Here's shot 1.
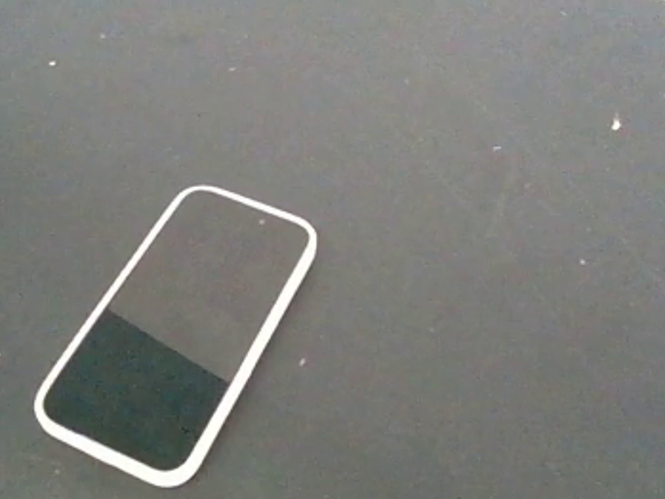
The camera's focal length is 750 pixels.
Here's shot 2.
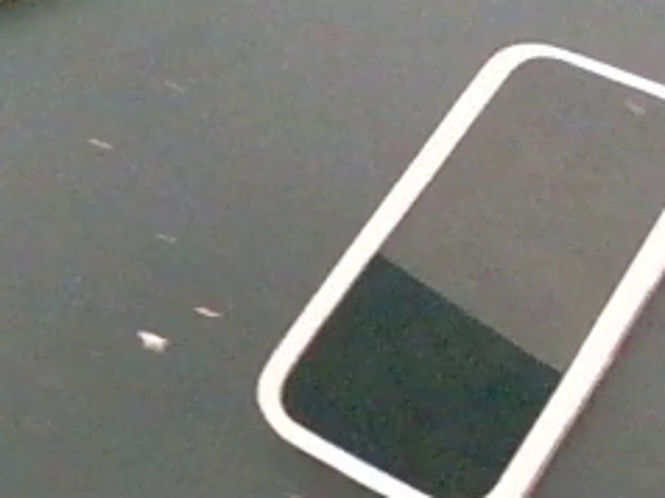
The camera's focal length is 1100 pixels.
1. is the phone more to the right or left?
Right.
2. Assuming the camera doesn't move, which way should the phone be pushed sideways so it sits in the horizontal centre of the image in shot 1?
Right.
